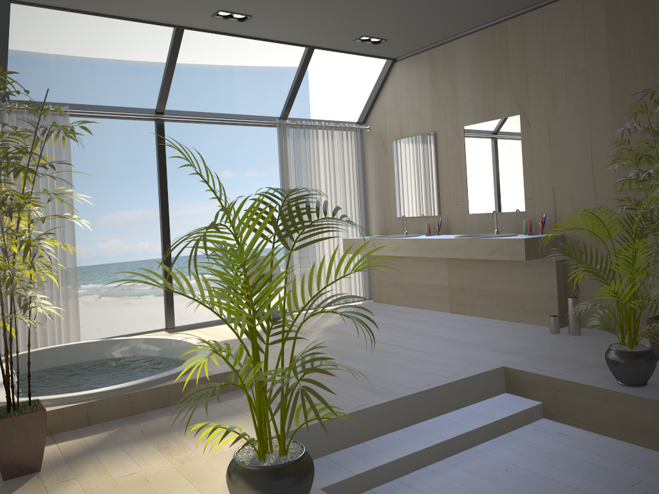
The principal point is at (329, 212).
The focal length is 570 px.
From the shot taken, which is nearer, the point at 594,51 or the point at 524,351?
the point at 524,351

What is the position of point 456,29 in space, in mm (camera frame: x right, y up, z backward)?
(1221, 1758, -5471)

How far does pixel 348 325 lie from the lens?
5359 mm

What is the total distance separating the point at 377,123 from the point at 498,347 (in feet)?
10.8

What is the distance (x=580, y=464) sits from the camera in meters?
2.82

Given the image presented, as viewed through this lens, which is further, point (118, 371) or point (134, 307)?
point (134, 307)

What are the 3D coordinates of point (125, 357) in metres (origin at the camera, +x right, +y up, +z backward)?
(-1.59, -1.13, -4.45)

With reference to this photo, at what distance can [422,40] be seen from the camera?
5760 millimetres

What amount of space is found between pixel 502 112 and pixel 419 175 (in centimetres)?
120

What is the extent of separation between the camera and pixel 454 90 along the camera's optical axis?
5.70m

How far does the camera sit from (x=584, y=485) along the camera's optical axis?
2607mm

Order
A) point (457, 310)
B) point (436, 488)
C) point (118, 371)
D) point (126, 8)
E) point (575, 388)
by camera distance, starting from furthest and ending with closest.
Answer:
1. point (457, 310)
2. point (126, 8)
3. point (118, 371)
4. point (575, 388)
5. point (436, 488)

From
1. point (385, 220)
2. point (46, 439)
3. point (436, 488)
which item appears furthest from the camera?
point (385, 220)

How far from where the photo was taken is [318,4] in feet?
15.1

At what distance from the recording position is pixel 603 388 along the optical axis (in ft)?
10.3

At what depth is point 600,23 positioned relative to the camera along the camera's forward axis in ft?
14.6

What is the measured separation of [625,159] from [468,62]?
2.07 meters

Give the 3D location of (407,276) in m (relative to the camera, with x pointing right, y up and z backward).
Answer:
(0.85, -0.69, -6.18)

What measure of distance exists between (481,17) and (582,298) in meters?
2.61

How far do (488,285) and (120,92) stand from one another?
12787 mm

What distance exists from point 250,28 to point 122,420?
3.48 m

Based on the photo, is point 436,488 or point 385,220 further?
point 385,220

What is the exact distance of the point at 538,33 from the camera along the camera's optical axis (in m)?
4.90
